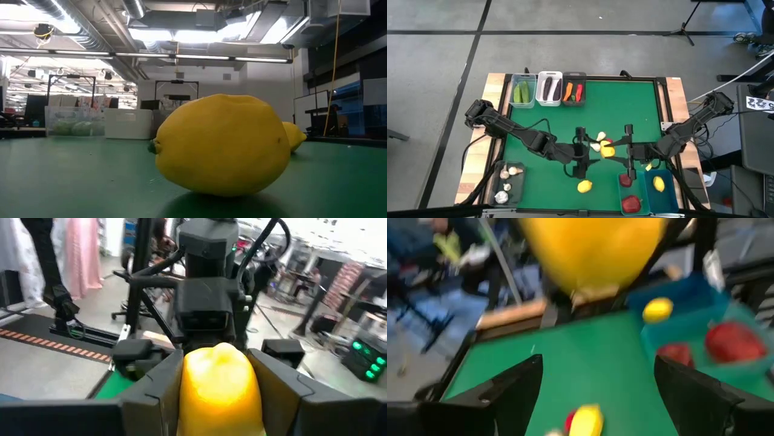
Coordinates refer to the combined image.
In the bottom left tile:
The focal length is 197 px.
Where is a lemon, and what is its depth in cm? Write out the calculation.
Position in the image: (221, 384)
Edges: (180, 389), (259, 389)
Size in pixels = 259 - 180 = 79 px
Physical size ≈ 3.5 cm
Distance from the camera = focal length · physical size / size in pixels = 197 · 3.5 / 79 = 8.7 cm
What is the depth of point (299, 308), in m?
4.999
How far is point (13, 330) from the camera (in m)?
1.874
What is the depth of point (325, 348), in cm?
360.5
